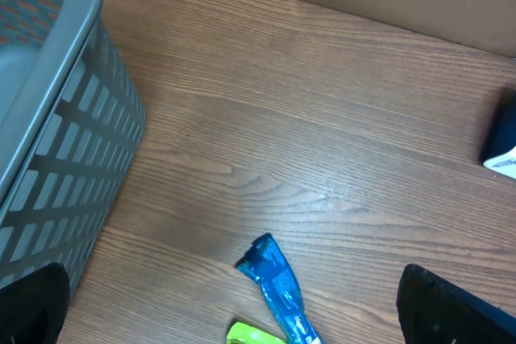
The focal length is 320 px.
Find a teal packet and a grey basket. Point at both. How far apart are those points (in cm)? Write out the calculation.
Teal packet: pixel (262, 265), depth ≈ 38.0 cm
Grey basket: pixel (32, 113), depth ≈ 15.1 cm
Offset in the image plane ≈ 19.6 cm
Depth offset = 38.0 − 15.1 = 22.9 cm
Total distance = √(offset in the image plane² + depth offset²) = √(19.6² + 22.9²) = 30.1 cm
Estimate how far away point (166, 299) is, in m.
0.406
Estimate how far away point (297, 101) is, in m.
0.431
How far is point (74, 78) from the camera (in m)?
0.205
